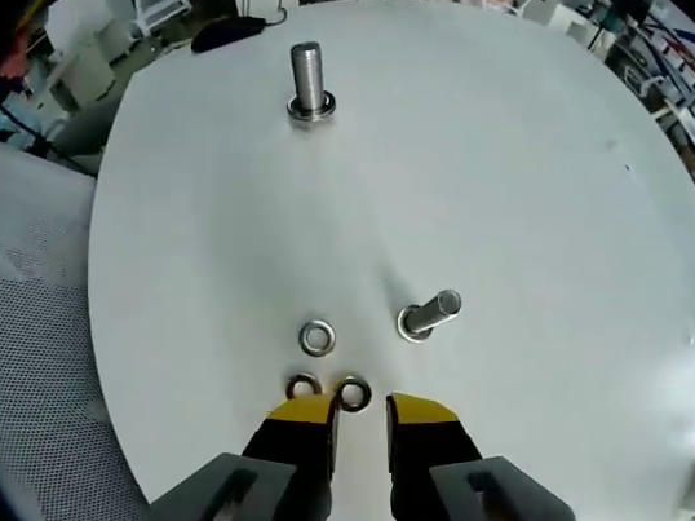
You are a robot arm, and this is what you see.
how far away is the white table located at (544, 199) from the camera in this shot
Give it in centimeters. 17.2 cm.
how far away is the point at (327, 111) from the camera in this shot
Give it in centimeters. 17.8 cm.
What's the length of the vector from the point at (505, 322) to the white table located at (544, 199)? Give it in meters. 0.110 m.
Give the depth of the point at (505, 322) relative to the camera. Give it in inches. 5.5 in.
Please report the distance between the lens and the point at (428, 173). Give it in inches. 6.9 in.
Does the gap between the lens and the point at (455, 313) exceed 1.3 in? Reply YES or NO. YES.
